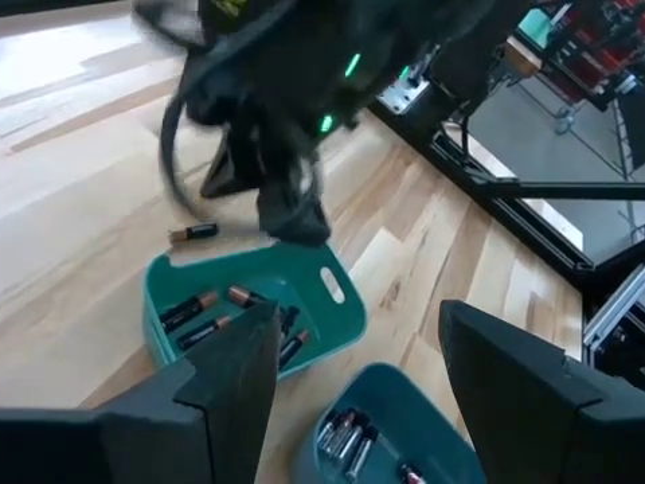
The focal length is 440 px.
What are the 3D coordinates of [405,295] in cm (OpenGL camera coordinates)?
(8.9, -5.7, -46.7)

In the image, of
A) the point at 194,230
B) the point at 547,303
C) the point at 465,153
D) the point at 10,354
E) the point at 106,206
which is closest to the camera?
the point at 10,354

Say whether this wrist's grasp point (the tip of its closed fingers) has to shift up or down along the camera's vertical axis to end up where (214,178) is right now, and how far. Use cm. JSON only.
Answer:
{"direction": "up", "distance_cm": 7.2}

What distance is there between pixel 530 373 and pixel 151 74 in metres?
0.50

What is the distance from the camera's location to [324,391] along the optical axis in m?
0.35

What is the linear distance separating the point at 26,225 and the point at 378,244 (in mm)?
330

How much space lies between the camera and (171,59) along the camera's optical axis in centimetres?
49.8

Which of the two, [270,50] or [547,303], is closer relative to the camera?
[270,50]

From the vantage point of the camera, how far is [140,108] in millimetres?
433

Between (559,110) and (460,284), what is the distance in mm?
4342

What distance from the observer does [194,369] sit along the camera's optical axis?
0.224 feet

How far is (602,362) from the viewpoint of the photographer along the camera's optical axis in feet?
2.26

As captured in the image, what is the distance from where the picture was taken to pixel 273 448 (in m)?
0.31

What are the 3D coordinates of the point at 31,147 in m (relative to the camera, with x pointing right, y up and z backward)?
(-0.233, 0.076, -0.349)

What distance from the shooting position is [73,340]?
0.28 meters

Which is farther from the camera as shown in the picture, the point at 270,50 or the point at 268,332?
the point at 270,50

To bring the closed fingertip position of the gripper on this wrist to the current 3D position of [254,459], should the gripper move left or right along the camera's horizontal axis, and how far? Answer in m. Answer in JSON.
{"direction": "left", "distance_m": 0.024}

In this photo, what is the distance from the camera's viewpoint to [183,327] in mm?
321

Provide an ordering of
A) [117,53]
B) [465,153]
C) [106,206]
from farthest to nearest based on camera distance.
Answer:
[465,153], [117,53], [106,206]

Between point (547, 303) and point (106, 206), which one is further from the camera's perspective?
point (547, 303)

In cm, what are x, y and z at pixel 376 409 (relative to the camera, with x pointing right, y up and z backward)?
(4.3, -13.3, -34.5)

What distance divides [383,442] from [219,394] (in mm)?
322

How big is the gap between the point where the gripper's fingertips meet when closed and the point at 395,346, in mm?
326

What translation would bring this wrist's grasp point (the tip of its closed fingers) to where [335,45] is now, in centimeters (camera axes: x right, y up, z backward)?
(-0.5, 10.9, -8.9)

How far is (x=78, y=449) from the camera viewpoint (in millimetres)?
35

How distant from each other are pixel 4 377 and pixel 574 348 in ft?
2.00

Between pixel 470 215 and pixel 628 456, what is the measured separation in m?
0.62
